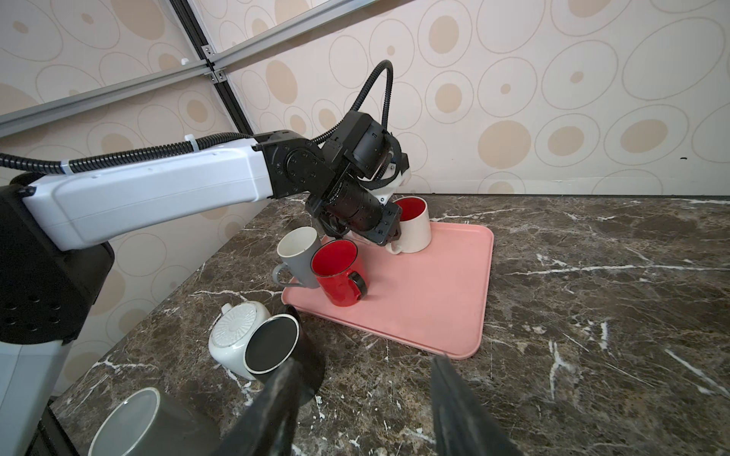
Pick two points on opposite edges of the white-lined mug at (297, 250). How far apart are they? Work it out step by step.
Physical size ≈ 9.7 cm
Edges: (296, 278), (298, 227)
Apparent size = √((298 − 296)² + (278 − 227)²) = 51 px
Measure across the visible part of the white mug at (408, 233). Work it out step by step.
Physical size ≈ 10.9 cm
Edges: (408, 197), (408, 253)
Apparent size = 253 − 197 = 56 px
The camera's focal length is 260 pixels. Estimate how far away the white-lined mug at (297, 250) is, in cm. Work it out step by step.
Distance = focal length × physical size ÷ apparent size = 260 × 9.7 ÷ 51 = 49.5 cm
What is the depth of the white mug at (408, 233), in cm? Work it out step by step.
Distance = focal length × physical size ÷ apparent size = 260 × 10.9 ÷ 56 = 50.6 cm
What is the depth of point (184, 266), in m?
0.747
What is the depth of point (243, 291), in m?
0.590
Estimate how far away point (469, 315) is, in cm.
39.2
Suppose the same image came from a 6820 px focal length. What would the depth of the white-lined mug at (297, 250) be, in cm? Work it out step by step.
Distance = focal length × physical size ÷ apparent size = 6820 × 9.7 ÷ 51 = 1297.1 cm
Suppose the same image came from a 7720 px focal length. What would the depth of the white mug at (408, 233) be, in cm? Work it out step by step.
Distance = focal length × physical size ÷ apparent size = 7720 × 10.9 ÷ 56 = 1502.6 cm
